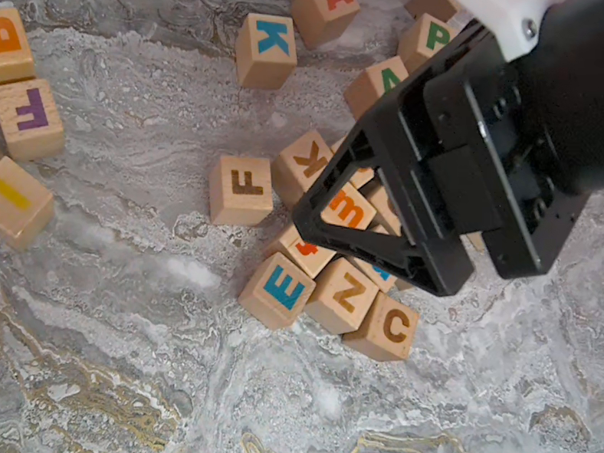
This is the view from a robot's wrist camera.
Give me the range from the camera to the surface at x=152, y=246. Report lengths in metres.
0.295 m

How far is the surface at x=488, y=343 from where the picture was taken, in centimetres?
37.6 cm

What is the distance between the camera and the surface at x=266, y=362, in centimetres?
30.5 cm

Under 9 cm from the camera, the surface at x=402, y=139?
no

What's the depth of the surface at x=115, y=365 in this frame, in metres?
0.268 m

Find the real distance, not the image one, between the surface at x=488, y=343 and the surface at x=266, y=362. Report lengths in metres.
0.167 m

